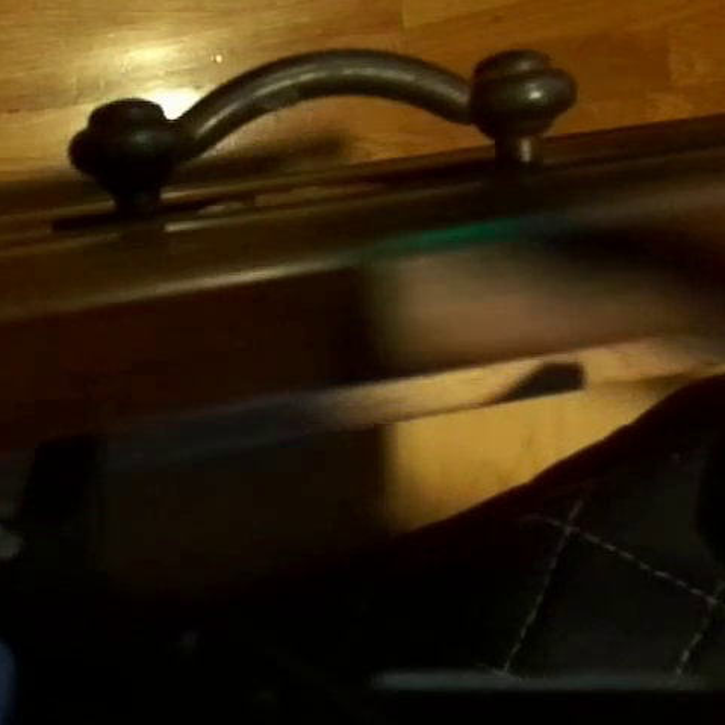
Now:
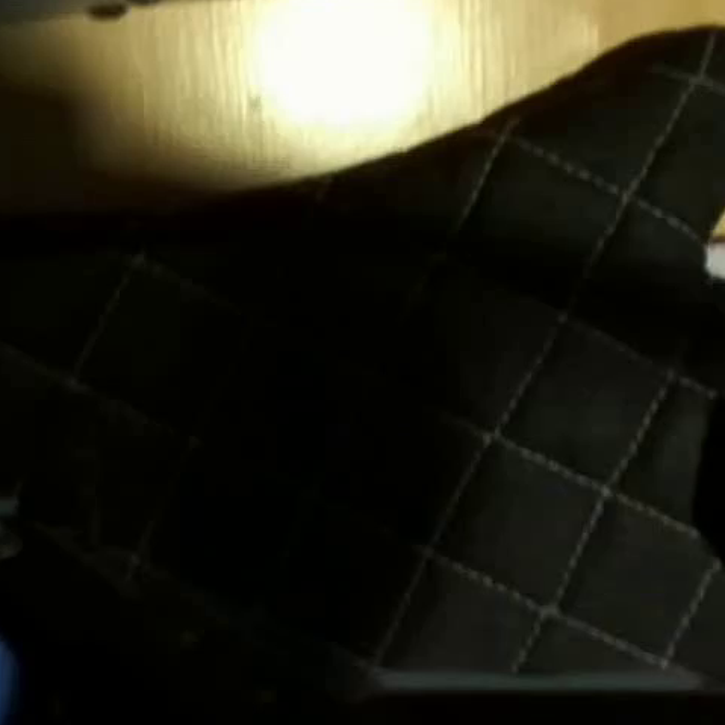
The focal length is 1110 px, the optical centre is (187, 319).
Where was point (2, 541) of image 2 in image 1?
on the gripper
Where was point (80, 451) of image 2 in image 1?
on the gripper
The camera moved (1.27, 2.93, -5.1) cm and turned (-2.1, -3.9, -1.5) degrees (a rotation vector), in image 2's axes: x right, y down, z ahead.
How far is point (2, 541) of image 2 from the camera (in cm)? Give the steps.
Same point in image 1: it moves with the camera, so can't triangulate
Estimated depth ≈ 11.5 cm
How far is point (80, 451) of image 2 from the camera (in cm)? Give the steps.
Same point in image 1: it moves with the camera, so can't triangulate
Estimated depth ≈ 14.0 cm
